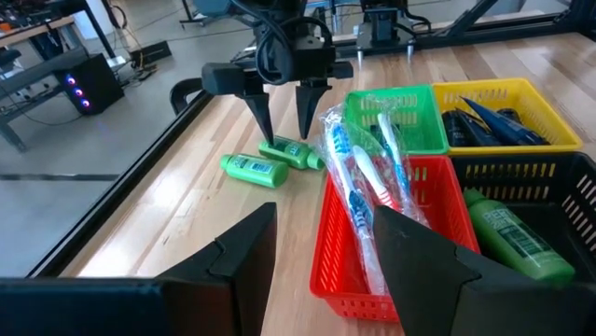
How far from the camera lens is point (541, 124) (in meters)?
0.321

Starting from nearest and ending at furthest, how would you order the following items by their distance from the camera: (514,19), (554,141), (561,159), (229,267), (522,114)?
(229,267) → (561,159) → (554,141) → (522,114) → (514,19)

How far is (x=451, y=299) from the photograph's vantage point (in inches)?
2.44

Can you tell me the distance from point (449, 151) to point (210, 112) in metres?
0.459

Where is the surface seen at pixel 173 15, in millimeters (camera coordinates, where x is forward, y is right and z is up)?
(5447, -2242, 2755)

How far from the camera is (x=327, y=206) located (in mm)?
264

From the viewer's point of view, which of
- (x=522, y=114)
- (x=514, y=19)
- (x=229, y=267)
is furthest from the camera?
(x=514, y=19)

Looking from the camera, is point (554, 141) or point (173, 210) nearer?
point (554, 141)

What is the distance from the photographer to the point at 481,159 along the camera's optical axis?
0.283 metres

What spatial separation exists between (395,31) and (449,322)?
71.6 centimetres

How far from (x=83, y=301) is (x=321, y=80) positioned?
37.3cm

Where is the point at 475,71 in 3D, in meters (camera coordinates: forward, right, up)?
(0.541, 0.320, 0.175)

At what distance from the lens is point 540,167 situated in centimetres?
27.4

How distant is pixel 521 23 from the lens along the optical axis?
2.060 ft

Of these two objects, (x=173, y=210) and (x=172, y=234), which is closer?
(x=172, y=234)

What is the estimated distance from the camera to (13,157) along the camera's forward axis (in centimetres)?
277.7

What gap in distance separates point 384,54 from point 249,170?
0.468 m

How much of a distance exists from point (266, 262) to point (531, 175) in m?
0.300

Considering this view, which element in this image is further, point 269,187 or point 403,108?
point 403,108

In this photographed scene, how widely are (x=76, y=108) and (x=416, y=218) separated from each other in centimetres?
399.1

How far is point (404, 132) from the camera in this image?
1.391 ft

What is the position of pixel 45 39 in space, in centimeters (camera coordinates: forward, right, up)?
(324.7, -272.4, 138.2)

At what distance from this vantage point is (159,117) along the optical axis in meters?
2.907
